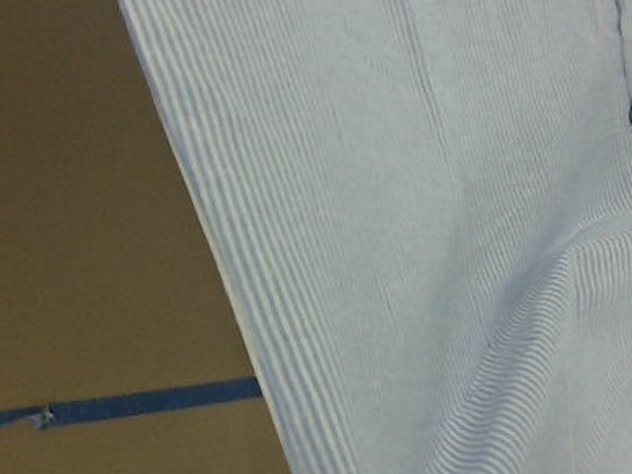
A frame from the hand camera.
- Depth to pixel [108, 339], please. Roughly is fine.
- 12 inches
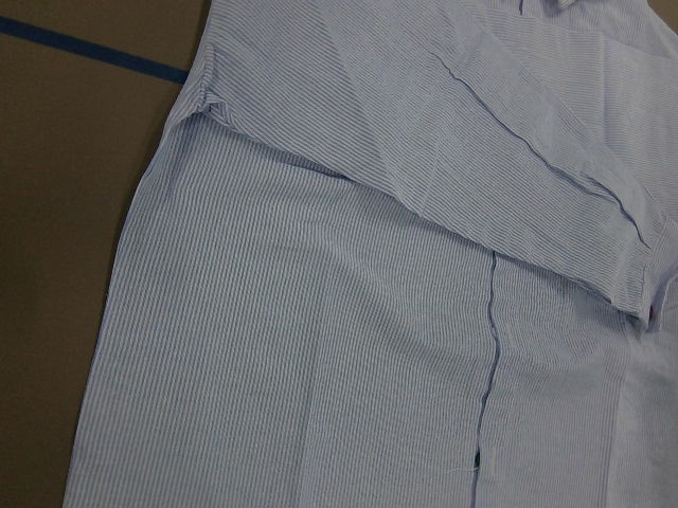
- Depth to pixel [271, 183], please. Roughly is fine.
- 13 inches
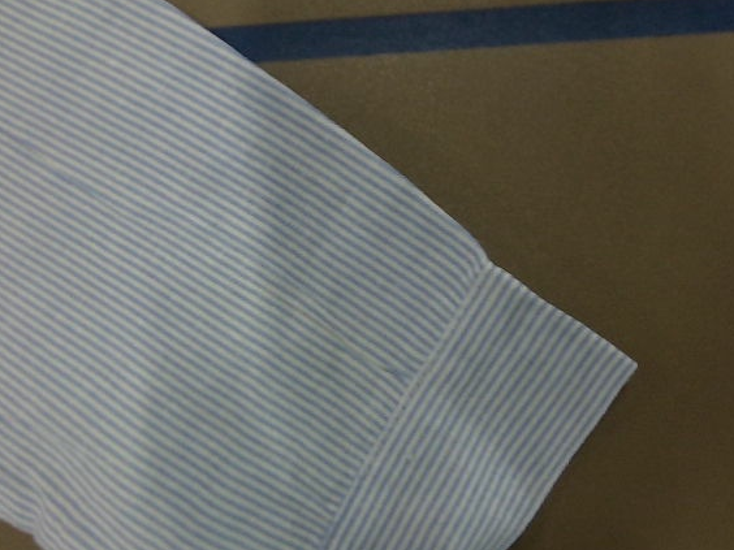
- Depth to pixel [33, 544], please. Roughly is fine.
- 6 inches
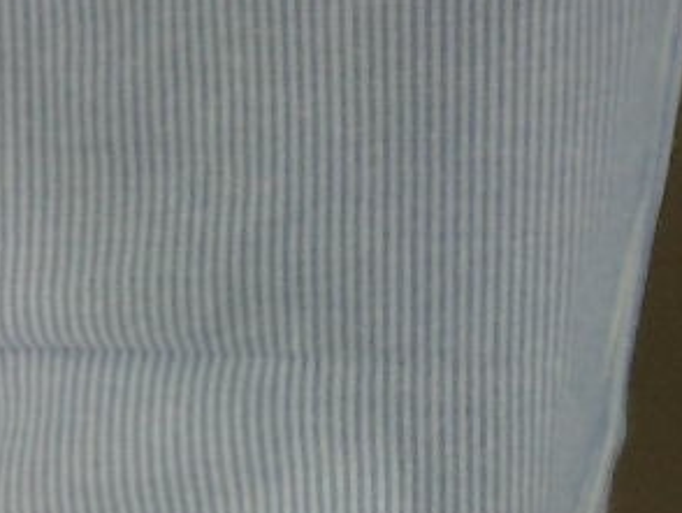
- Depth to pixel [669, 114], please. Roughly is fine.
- 7 inches
